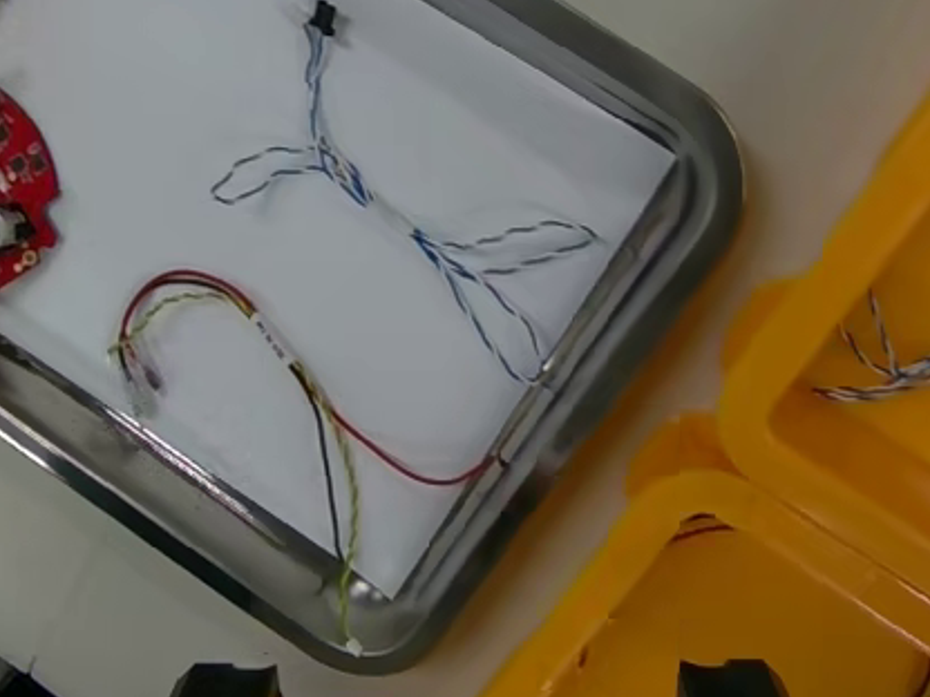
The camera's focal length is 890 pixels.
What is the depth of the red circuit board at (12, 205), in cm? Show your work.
Physical size ≈ 7.4 cm
Opposite edges: (12, 99), (12, 280)
Size in pixels = 280 − 99 = 181 px
Distance from the camera = focal length × physical size / size in pixels = 890 × 7.4 / 181 = 36.4 cm
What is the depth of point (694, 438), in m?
0.304
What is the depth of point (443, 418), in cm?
34.3
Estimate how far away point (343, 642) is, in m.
0.342
